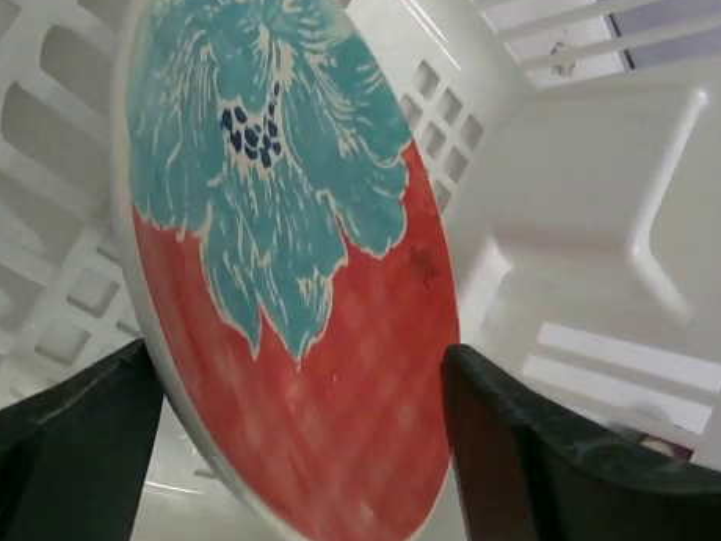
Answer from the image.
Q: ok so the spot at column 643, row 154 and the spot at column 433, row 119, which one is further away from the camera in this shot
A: the spot at column 433, row 119
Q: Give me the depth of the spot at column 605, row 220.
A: approximately 268 millimetres
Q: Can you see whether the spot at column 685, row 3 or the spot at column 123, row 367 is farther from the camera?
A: the spot at column 685, row 3
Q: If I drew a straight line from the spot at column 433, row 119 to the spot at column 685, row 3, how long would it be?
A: approximately 114 millimetres
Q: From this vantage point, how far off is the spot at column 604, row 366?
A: approximately 318 millimetres
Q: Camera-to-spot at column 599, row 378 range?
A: approximately 318 millimetres
